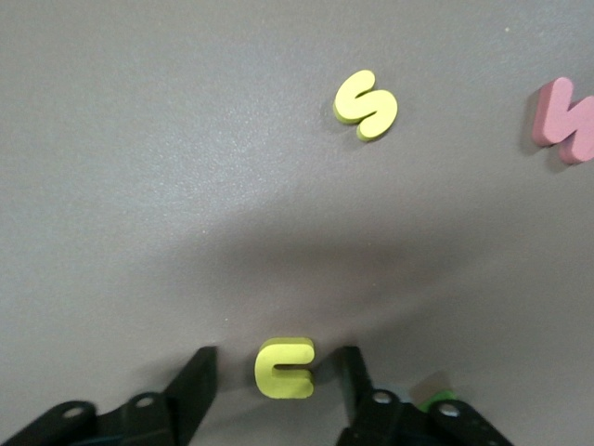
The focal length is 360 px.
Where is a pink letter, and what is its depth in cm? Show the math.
Location: (566, 119)
Endpoints: (562, 77), (562, 161)
Size in the image = 161 - 77 = 84 px
Physical size: about 3.3 cm
Depth = focal length * physical size / size in the image = 360 * 3.3 / 84 = 14.1 cm
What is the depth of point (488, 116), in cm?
14.7
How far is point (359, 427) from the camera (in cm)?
9.3
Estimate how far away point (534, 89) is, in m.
0.15
